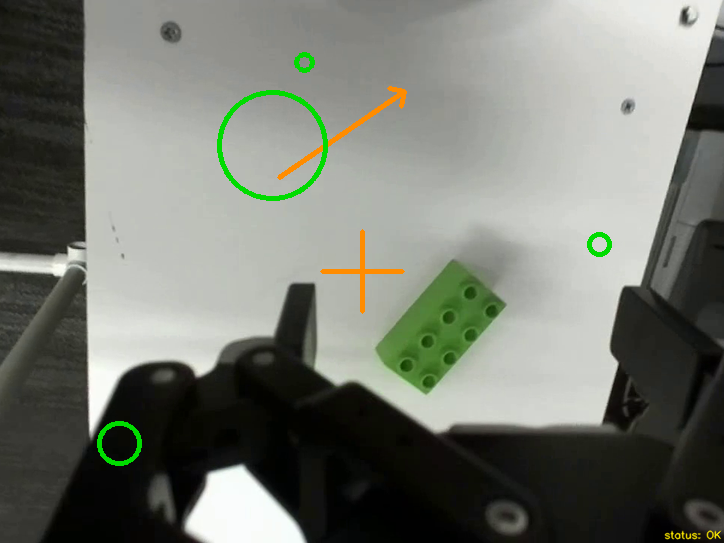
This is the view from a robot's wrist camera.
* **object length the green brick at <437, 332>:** 7 cm
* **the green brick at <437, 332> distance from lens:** 29 cm
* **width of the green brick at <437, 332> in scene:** 4 cm
